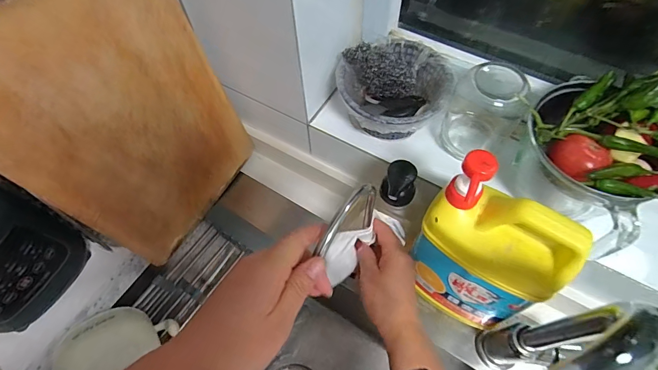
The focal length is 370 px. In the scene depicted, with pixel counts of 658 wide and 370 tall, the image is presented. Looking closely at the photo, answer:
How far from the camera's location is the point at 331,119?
0.546 metres

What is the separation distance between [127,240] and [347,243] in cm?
30.7

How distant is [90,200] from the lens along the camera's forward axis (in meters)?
0.437

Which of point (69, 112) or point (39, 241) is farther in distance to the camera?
point (39, 241)

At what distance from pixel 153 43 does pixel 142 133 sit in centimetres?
11.0

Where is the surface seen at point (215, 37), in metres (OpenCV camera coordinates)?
(-0.152, -0.197, 0.487)

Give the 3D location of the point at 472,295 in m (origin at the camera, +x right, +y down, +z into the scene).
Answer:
(0.162, 0.125, 0.412)

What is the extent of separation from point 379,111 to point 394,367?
0.283 metres

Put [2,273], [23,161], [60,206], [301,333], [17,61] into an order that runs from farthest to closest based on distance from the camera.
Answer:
[301,333] > [2,273] > [60,206] > [23,161] > [17,61]

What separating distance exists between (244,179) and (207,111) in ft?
0.659

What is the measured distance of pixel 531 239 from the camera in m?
0.353

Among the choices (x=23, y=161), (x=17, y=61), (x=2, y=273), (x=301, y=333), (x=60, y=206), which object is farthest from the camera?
(x=301, y=333)

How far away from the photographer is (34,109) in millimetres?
345

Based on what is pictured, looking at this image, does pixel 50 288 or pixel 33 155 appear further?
pixel 50 288

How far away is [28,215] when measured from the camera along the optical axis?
47.2 centimetres

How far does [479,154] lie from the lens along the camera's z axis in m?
0.326

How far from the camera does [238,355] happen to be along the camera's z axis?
0.230m

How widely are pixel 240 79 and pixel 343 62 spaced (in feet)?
0.510

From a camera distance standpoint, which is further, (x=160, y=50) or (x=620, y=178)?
(x=160, y=50)

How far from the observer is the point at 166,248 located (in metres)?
0.564

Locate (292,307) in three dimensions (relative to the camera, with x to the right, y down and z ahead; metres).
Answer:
(-0.025, 0.086, 0.256)

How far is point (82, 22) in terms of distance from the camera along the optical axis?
0.349 meters

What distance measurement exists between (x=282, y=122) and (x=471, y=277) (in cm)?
35.6
